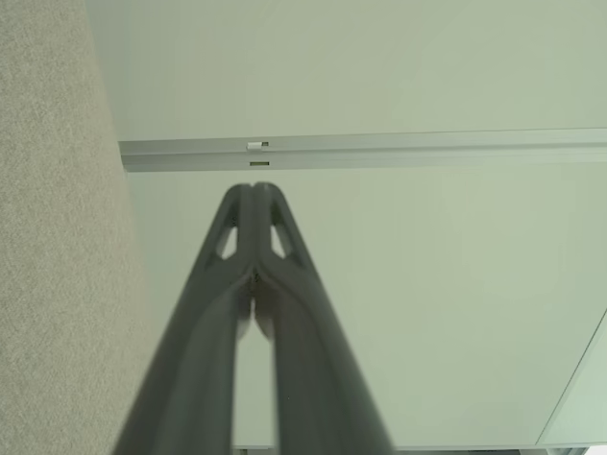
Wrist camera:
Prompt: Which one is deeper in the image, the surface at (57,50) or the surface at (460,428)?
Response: the surface at (460,428)

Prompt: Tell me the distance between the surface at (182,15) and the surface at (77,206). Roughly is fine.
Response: 396 mm

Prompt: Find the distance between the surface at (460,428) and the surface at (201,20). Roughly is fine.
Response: 1137 mm

